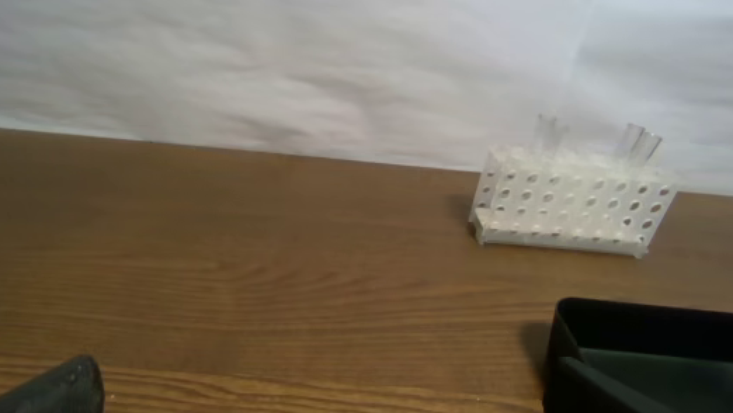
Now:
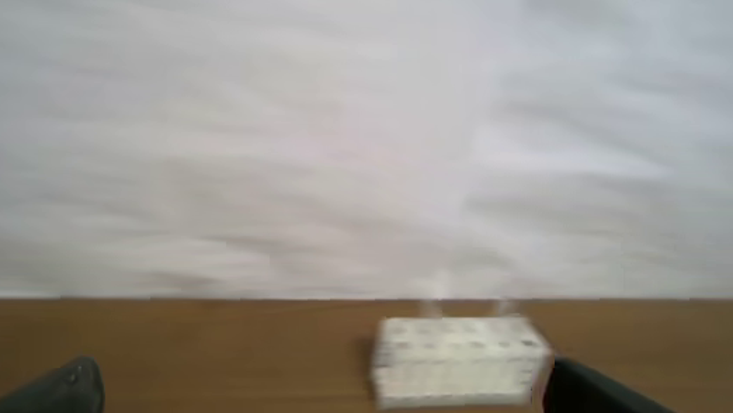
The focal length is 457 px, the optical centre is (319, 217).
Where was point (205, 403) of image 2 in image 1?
[294, 220]
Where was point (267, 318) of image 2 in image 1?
[354, 172]
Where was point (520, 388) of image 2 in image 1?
[640, 233]
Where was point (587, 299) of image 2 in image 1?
[709, 192]
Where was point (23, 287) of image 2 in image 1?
[115, 127]
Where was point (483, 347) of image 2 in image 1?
[605, 171]
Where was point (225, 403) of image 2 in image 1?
[314, 222]
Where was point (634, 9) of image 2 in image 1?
out of view
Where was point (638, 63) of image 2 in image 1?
out of view
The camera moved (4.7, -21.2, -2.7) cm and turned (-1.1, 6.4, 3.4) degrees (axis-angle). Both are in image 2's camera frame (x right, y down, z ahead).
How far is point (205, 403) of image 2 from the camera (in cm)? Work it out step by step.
Match in image 1: (294, 220)
Lens distortion: small
Without the rotation = (294, 220) rotated by (1.1, -6.4, -3.4) degrees = (242, 214)
Shift in y = 214 - 403 = -189 px
Pixels from centre = 214 - 217 = -3 px
Depth = (focal length * move down - pixels from centre * move ahead) / shift = (457 * (-21.2) - (-3) * (-2.7)) / (-189) = (-9688.4 - 8.1) / (-189) = -9696.5 / (-189) = 51.3 cm
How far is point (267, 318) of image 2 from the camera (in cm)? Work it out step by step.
Match in image 1: (354, 172)
Lens distortion: small
Without the rotation = (354, 172) rotated by (1.1, -6.4, -3.4) degrees = (300, 163)
Shift in y = 163 - 318 = -155 px
Pixels from centre = 163 - 217 = -54 px
Depth = (focal length * move down - pixels from centre * move ahead) / shift = (457 * (-21.2) - (-54) * (-2.7)) / (-155) = (-9688.4 - 145.8) / (-155) = -9834.2 / (-155) = 63.4 cm
